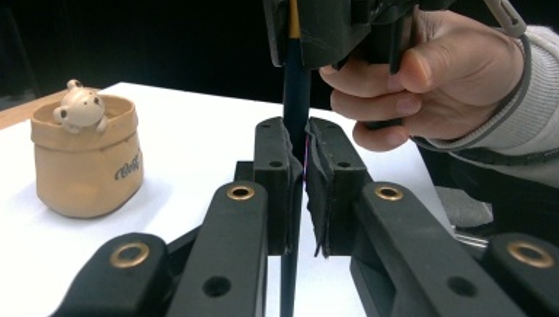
From where this photo was taken, how far away is the surface at [508, 105] (mm)?

198 millimeters

From where this photo was taken, how far away is the surface at [22, 37] (mm)?

1163 millimeters

From where this photo was taken, how far away is the surface at [382, 87] (mm)?

172 millimeters

From where this photo was taken, how far away is the surface at [56, 284] (mm)?

198 millimeters

